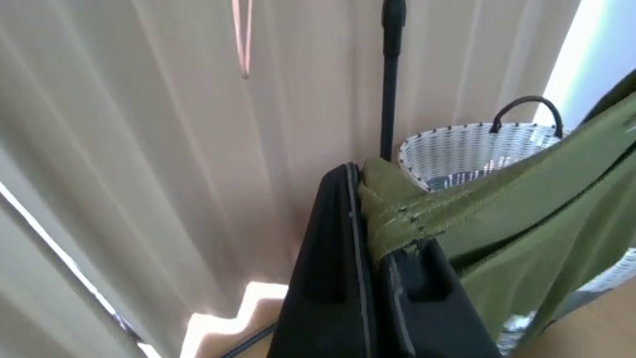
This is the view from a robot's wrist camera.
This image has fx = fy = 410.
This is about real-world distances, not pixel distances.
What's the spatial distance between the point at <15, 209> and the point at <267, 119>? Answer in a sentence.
The point at <15, 209> and the point at <267, 119> are 426 millimetres apart.
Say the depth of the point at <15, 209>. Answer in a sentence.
The point at <15, 209> has a depth from the camera of 603 millimetres.
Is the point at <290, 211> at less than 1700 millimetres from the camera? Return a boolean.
True
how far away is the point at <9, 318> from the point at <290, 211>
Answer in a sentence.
The direct distance between the point at <290, 211> and the point at <9, 318> works out to 587 millimetres.
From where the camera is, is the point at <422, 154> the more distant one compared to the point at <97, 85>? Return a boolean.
True
